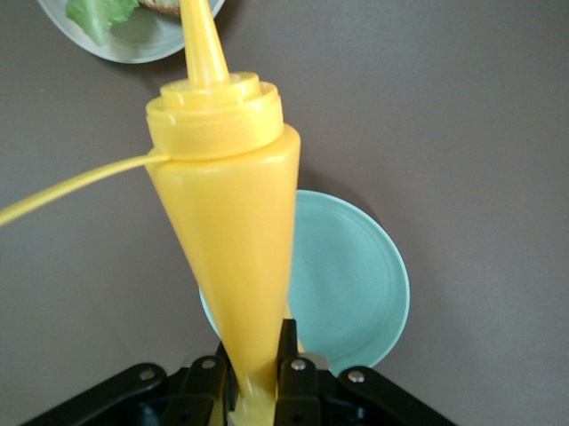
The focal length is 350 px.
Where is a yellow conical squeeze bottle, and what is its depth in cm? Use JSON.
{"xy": [226, 185], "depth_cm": 8.7}
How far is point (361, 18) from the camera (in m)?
0.272
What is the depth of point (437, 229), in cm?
30.4
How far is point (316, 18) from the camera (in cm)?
27.9
